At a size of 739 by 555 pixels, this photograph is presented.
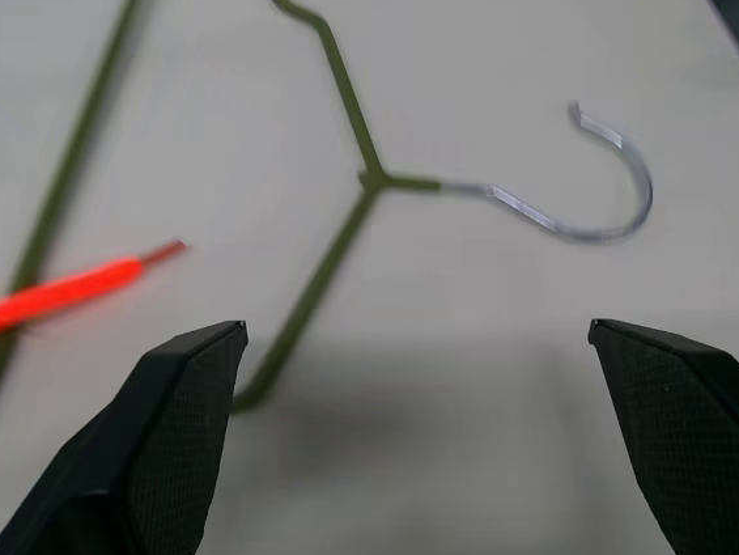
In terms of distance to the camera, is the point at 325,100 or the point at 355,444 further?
the point at 325,100

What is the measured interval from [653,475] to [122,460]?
0.252 feet

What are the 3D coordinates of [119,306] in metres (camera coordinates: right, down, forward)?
(-0.061, 0.007, 0.124)

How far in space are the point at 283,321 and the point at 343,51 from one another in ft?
0.34

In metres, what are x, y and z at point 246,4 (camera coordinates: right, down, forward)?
(-0.044, -0.097, 0.183)

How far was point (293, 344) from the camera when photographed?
121 mm

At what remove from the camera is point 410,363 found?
4.76 inches

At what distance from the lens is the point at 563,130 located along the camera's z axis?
169 millimetres

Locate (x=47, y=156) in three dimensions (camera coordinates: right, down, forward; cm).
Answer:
(-8.9, -3.3, 14.1)

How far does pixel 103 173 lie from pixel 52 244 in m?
0.03

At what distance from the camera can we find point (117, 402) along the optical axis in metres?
0.07

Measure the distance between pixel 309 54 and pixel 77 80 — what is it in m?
0.07

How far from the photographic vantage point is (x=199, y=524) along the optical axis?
2.92 inches

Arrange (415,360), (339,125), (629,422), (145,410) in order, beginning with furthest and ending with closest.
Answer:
(339,125), (415,360), (629,422), (145,410)

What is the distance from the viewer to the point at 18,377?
114 millimetres

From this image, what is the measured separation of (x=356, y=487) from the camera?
9.5 cm

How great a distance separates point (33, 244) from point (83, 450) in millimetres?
91

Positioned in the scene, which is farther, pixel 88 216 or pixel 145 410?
pixel 88 216

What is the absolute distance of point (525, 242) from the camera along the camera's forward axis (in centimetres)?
14.4

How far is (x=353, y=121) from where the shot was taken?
162 millimetres

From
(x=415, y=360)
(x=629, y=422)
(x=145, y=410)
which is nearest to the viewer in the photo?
(x=145, y=410)

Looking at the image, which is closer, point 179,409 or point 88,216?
point 179,409
